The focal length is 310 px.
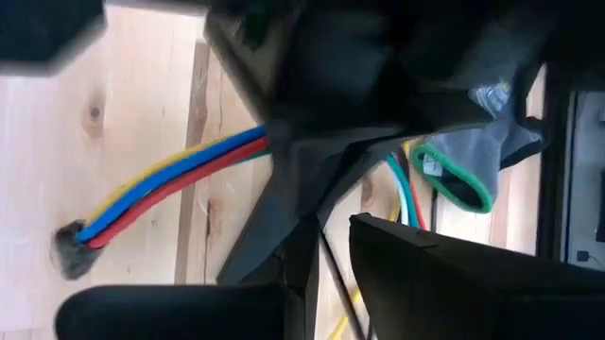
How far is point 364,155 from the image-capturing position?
96 millimetres

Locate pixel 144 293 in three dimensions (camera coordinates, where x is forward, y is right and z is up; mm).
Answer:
(35, -19, -14)

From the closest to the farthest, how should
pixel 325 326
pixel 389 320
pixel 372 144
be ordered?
pixel 389 320
pixel 372 144
pixel 325 326

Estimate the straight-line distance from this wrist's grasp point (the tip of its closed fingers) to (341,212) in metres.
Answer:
0.125

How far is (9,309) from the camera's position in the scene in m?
0.158

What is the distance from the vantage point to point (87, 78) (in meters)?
0.171

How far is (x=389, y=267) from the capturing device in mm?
70

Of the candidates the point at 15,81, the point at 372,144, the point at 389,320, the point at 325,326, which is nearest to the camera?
the point at 389,320

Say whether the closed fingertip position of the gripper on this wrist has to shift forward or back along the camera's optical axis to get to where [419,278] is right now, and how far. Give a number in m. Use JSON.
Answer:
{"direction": "back", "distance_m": 0.051}

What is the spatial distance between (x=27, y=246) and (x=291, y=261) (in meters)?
0.171

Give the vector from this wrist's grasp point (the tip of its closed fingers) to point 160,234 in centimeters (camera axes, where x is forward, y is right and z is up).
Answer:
(7.6, -9.8, -2.0)

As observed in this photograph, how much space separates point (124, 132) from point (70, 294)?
0.094m

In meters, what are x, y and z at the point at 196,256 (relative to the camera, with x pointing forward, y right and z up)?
(0.193, -0.068, -0.053)

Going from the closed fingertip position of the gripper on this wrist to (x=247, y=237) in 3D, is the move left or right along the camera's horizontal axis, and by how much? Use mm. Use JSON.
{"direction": "left", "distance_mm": 48}

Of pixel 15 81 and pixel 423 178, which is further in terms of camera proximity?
pixel 423 178

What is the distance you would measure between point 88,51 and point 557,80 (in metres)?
0.421

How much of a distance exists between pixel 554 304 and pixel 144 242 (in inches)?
7.63

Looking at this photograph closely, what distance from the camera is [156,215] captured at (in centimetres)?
18.4

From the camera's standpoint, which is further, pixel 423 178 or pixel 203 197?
pixel 423 178

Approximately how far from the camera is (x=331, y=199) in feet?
0.366

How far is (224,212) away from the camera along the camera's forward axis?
19.9cm

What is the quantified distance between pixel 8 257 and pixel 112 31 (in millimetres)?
134

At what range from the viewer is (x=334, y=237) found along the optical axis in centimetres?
23.0

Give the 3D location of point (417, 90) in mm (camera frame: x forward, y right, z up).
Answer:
(80, 30, 21)

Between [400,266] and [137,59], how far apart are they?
0.612 feet

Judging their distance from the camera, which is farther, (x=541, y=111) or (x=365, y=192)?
(x=541, y=111)

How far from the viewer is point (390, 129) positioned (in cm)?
7.7
